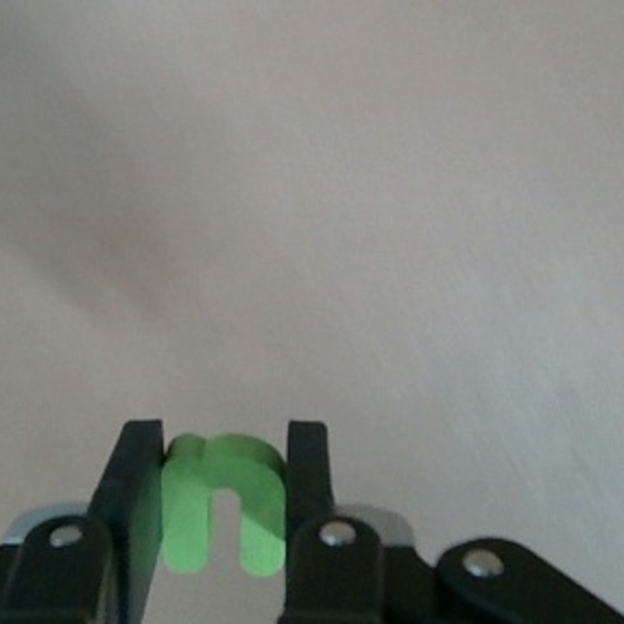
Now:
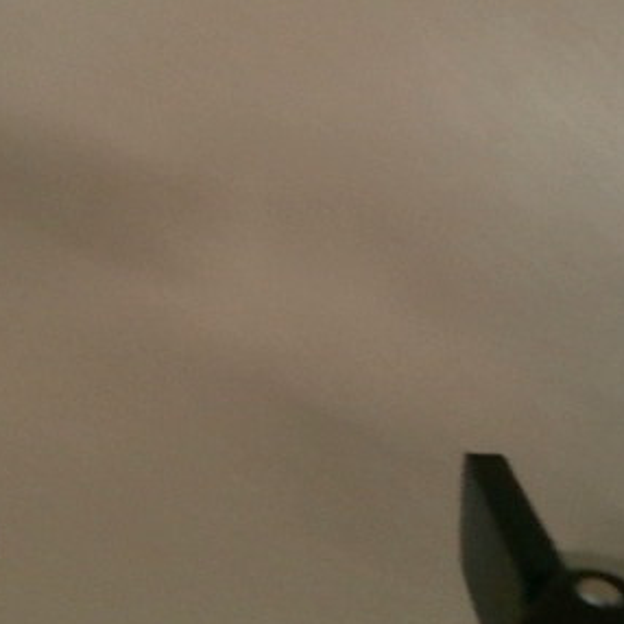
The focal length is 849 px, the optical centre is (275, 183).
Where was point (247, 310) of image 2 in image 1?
[170, 600]
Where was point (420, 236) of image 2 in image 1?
hidden
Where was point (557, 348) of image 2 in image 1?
out of view
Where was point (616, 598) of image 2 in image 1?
on the gripper
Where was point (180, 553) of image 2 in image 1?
out of view
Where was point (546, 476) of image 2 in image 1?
out of view
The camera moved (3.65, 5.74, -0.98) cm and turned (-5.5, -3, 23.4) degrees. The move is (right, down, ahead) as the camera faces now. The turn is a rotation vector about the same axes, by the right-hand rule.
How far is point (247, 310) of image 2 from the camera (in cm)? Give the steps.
Match in image 1: (170, 600)
Lens distortion: small
With the camera's turn undone = (170, 600) rotated by (5.5, 3, -23.4) degrees = (368, 503)
Parallax in y = 503 - 310 = 193 px
Pixels from centre = 503 - 183 = 320 px
Depth = (focal length * move down - pixels from centre * move ahead) / parallax = (849 * 5.74 - 320 * (-0.98)) / 193 = (4873.26 - (-313.6)) / 193 = 5186.86 / 193 = 26.9 cm
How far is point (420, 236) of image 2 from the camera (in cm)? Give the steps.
Match in image 1: hidden, so can't triangulate
Depth ~ 26.3 cm
